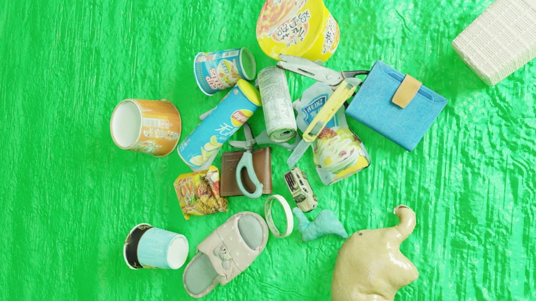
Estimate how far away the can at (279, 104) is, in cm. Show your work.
Opposite edges: (268, 66), (284, 142)
Real span ~ 15.2 cm
Apparent span = sqrt((284 - 268)**2 + (142 - 66)**2) = 78 px
Focal length ~ 380 px
Distance from the camera = focal length * real span / apparent span = 380 * 15.2 / 78 = 74.1 cm
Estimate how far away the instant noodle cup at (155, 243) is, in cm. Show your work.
Opposite edges: (123, 246), (188, 246)
Real span ~ 15.5 cm
Apparent span = 188 - 123 = 65 px
Distance from the camera = focal length * real span / apparent span = 380 * 15.5 / 65 = 90.6 cm
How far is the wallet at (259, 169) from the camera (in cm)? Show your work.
Opposite edges: (220, 172), (271, 172)
Real span ~ 11.1 cm
Apparent span = 271 - 220 = 51 px
Distance from the camera = focal length * real span / apparent span = 380 * 11.1 / 51 = 82.7 cm
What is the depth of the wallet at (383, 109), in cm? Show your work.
Opposite edges: (361, 85), (430, 126)
Real span ~ 13.3 cm
Apparent span = sqrt((430 - 361)**2 + (126 - 85)**2) = 80 px
Distance from the camera = focal length * real span / apparent span = 380 * 13.3 / 80 = 63.2 cm
